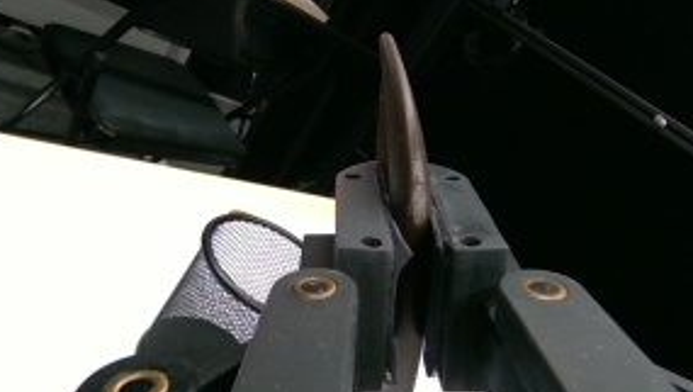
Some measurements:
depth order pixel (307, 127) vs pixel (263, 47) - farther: pixel (307, 127)
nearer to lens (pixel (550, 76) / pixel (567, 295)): pixel (567, 295)
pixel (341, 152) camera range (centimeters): 163
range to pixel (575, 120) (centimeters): 125
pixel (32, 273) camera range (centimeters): 33
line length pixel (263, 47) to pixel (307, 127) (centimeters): 48
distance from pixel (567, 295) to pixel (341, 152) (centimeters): 157
